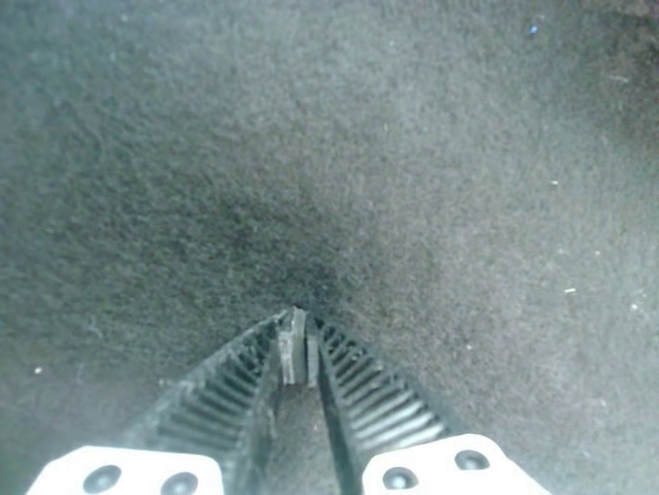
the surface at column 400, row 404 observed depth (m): 0.095
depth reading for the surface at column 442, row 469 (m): 0.075
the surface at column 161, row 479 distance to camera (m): 0.070
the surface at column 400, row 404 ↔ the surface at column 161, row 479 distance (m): 0.046
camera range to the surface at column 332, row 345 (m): 0.114
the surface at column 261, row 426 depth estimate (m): 0.094
